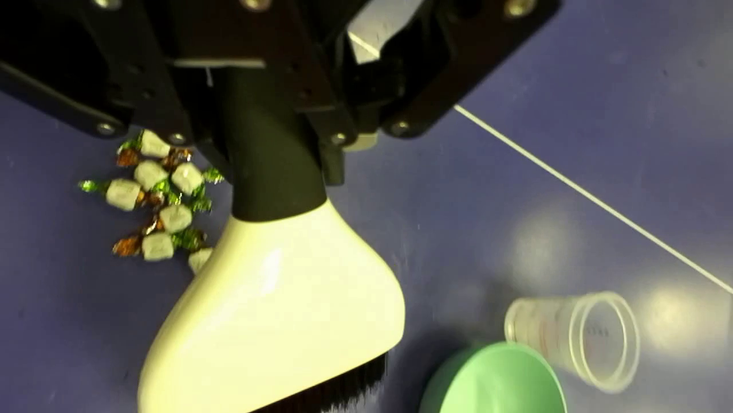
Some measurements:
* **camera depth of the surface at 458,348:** 467 millimetres
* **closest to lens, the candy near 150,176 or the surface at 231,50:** The surface at 231,50
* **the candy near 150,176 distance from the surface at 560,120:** 514 millimetres
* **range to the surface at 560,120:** 581 millimetres
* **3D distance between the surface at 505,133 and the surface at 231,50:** 494 millimetres
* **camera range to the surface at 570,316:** 420 millimetres
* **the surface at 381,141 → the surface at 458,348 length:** 244 millimetres
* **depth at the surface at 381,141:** 458 millimetres
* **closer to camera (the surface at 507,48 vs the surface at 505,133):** The surface at 507,48
